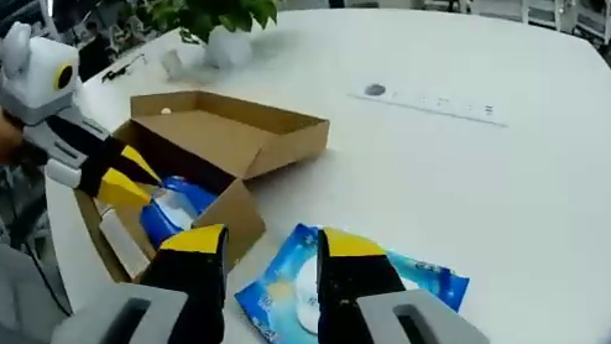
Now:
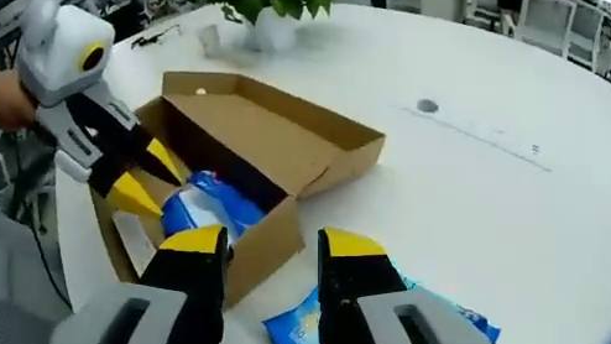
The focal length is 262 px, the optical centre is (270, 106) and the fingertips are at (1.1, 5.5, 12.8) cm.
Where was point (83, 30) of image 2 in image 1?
[54, 53]
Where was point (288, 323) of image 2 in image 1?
[255, 292]
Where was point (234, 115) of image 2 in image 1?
[198, 128]
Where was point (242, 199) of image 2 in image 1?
[205, 193]
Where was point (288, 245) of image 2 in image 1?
[253, 230]
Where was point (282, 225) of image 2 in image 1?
[237, 208]
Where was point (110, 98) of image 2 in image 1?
[83, 118]
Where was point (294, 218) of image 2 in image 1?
[250, 202]
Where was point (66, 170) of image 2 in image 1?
[56, 178]
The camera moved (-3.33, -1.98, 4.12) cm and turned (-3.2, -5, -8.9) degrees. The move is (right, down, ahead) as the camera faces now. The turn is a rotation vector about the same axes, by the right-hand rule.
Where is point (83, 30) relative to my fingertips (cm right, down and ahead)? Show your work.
Same point in image 1: (54, 53)
Lens distortion: too large to triangulate
Estimated depth ~ 14.8 cm
Right of the camera ~ -13.5 cm
Down from the camera ~ -5.5 cm
Offset = (right, down, depth) - fingertips = (-13.5, -5.5, 14.8) - (1.1, 5.5, 12.8) = (-14.6, -11.0, 2.0) cm
If I closed now, would that point be between the fingertips? no
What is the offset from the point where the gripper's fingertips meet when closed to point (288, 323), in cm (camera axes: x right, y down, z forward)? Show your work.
Same point in image 1: (255, 292)
Lens distortion: too large to triangulate
Estimated depth ~ 14.6 cm
Right of the camera ~ 1.4 cm
Down from the camera ~ 16.2 cm
Offset = (right, down, depth) - fingertips = (1.4, 16.2, 14.6) - (1.1, 5.5, 12.8) = (0.3, 10.7, 1.8) cm
If I closed now, would that point be between the fingertips? no
